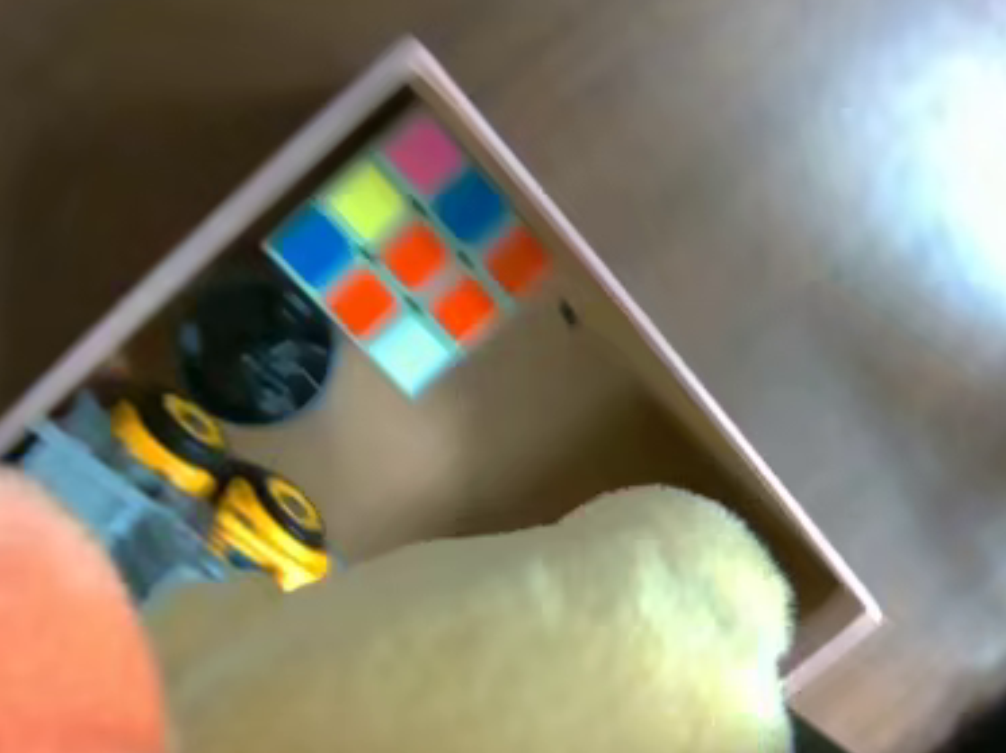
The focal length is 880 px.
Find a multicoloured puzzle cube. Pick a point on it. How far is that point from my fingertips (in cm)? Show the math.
Where the fingertips would meet: pixel (448, 733), depth ≈ 9.5 cm
Multicoloured puzzle cube: pixel (411, 249), depth ≈ 23.1 cm
Ahead = object depth − fingertip depth = 23.1 − 9.5 = 13.6 cm
Right of the fingertips ≈ -1.1 cm
Down from the fingertips ≈ -7.9 cm
Straight-line distance = √(ahead² + right² + down²) = √(13.6² + (-1.1)² + (-7.9)²) = 15.8 cm
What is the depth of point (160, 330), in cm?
26.6
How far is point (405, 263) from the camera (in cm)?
23.2
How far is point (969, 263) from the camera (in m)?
0.31
